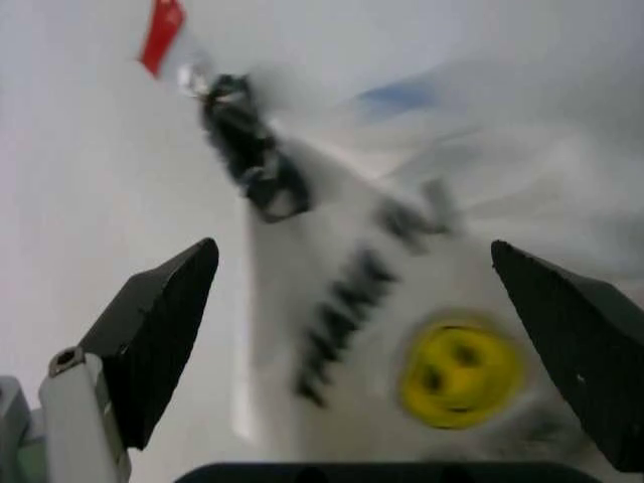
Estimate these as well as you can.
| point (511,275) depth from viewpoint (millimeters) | 107 |
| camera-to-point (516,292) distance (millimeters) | 105 |
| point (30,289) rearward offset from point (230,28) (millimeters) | 191 |
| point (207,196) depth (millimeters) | 318 |
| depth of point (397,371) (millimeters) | 277 |
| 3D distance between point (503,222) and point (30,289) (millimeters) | 585 |
